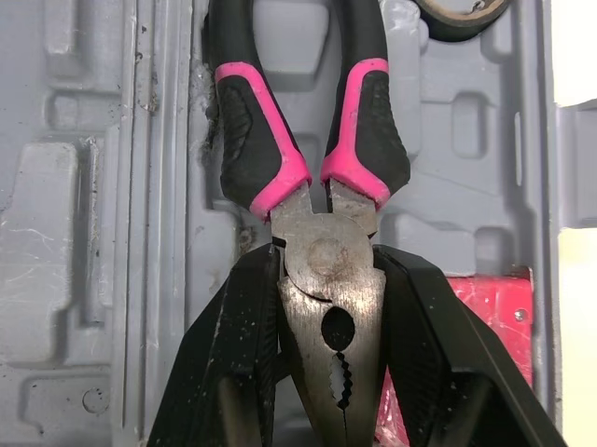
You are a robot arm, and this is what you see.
Q: how far is it the surface at [217, 93] to the surface at [421, 220]
Answer in meters.
A: 0.072
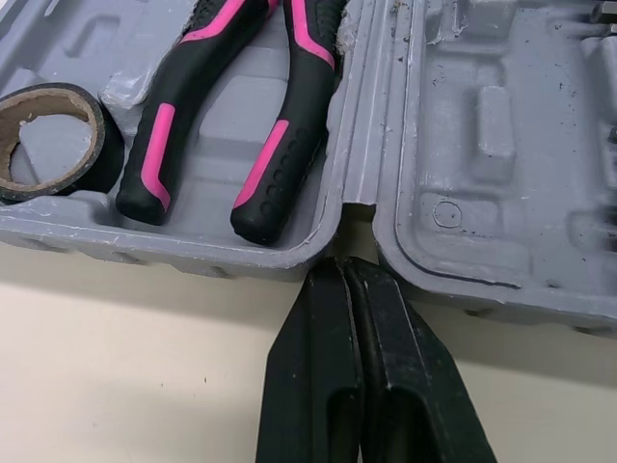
Q: how far is it the surface at [455, 172] to the surface at [356, 134]
Answer in meters.
A: 0.031
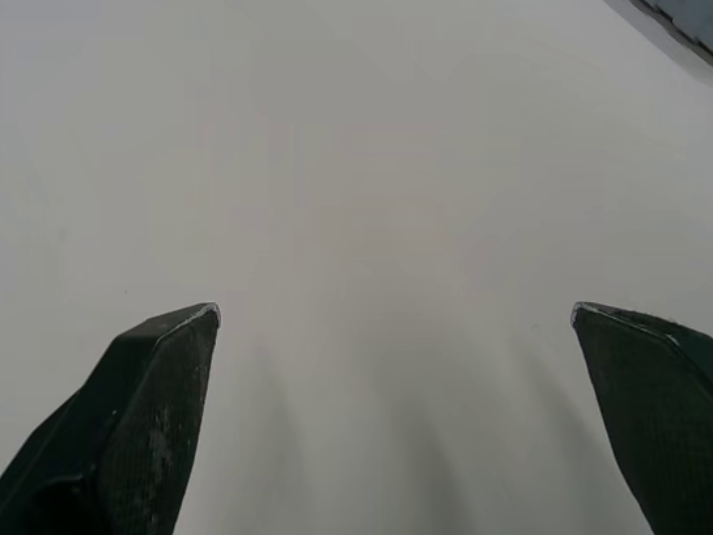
Q: how far is it the surface at [695, 529] to the surface at [145, 355]
Answer in meters.
A: 0.076
